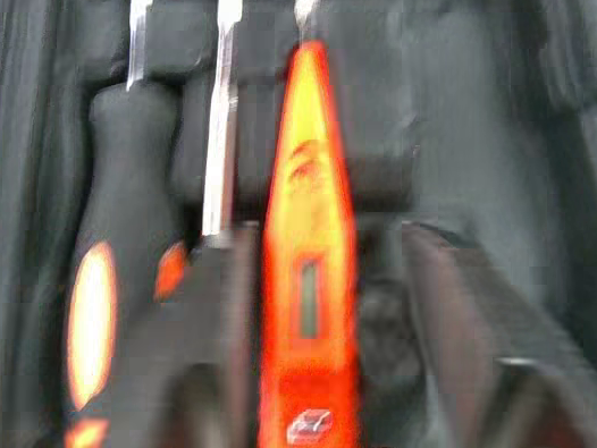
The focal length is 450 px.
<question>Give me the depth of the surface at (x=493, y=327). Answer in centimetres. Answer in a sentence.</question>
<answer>From the look of it, the surface at (x=493, y=327) is 8.7 cm from the camera.</answer>
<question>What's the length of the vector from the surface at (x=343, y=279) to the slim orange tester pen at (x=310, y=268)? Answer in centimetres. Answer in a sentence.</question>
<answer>A straight line from the surface at (x=343, y=279) to the slim orange tester pen at (x=310, y=268) would be 0.7 cm long.</answer>
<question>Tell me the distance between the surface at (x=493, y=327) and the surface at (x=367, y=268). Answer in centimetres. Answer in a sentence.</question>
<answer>The 3D distance between the surface at (x=493, y=327) and the surface at (x=367, y=268) comes to 3.0 cm.</answer>
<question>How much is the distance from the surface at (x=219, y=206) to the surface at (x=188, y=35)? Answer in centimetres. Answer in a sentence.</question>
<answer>Measured point to point, the surface at (x=219, y=206) and the surface at (x=188, y=35) are 4.4 cm apart.</answer>
